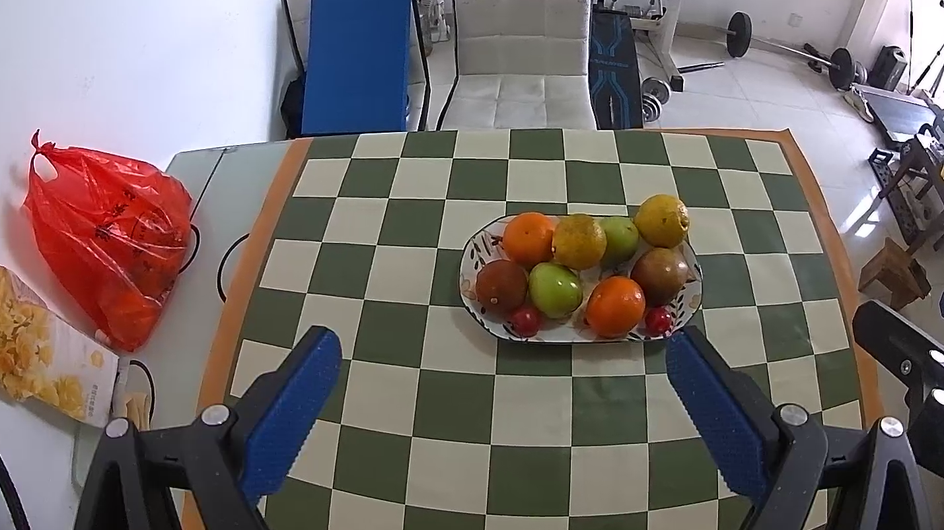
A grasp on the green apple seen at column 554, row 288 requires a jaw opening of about 0.053 m.
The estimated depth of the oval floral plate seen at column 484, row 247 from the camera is 0.463 m.
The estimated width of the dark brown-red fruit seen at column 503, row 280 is 0.051 m.
